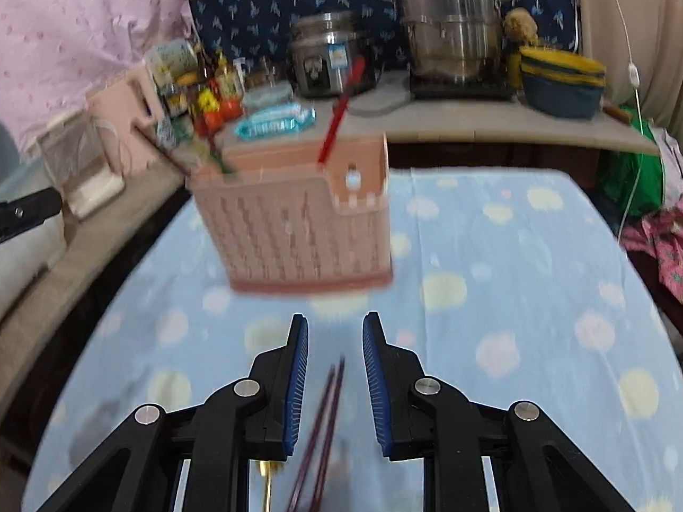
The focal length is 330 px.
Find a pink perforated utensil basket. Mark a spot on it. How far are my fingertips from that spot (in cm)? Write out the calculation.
Where the fingertips would meet: at (336, 334), depth ≈ 12.9 cm
Pink perforated utensil basket: at (292, 226), depth ≈ 29.8 cm
Forward = object depth - fingertip depth = 29.8 - 12.9 = 16.9 cm
Right of the fingertips ≈ -3.9 cm
Down from the fingertips ≈ -5.3 cm
Total distance = √(forward² + right² + down²) = √(16.9² + (-3.9)² + (-5.3)²) = 18.1 cm
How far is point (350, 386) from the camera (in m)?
0.260
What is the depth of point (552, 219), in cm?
38.0
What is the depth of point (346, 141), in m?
0.305
